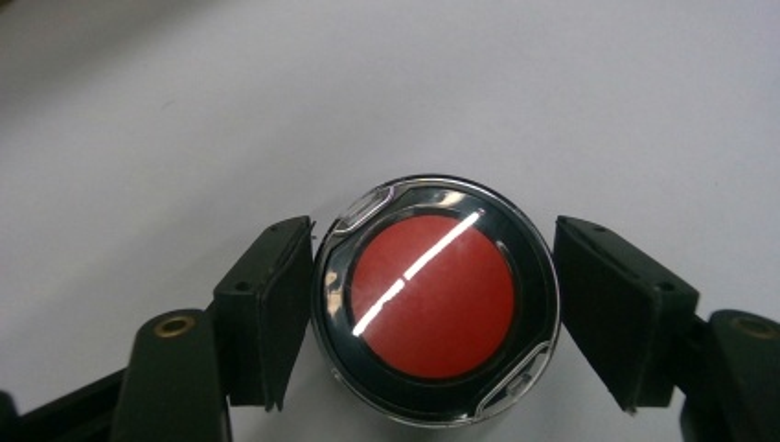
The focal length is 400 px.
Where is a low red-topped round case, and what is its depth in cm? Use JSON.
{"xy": [436, 312], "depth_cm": 8.4}
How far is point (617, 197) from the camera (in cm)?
13.1
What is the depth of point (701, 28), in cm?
16.0
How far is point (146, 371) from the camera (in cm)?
5.5
